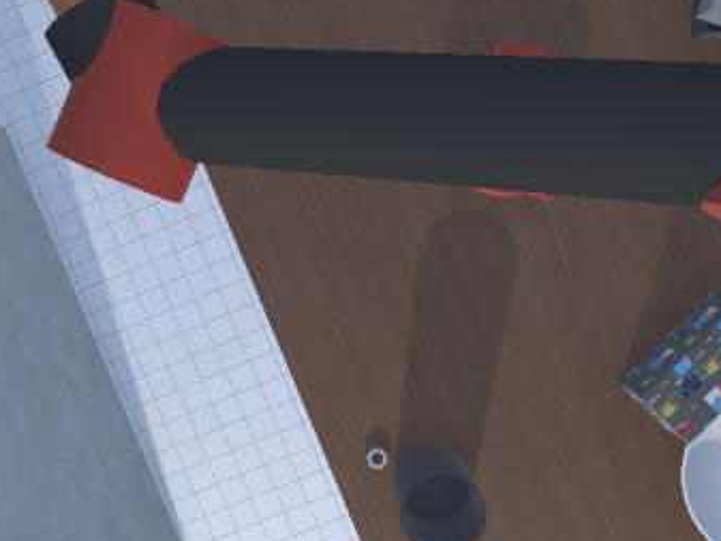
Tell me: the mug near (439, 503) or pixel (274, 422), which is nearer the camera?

the mug near (439, 503)

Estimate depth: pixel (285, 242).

105.3 cm

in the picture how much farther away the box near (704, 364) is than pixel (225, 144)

36.0 cm

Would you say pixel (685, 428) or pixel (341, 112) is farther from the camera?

pixel (685, 428)

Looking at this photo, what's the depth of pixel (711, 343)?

100.1 cm

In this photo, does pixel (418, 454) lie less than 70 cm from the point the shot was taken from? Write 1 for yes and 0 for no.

0

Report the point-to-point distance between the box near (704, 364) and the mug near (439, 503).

29.1 cm

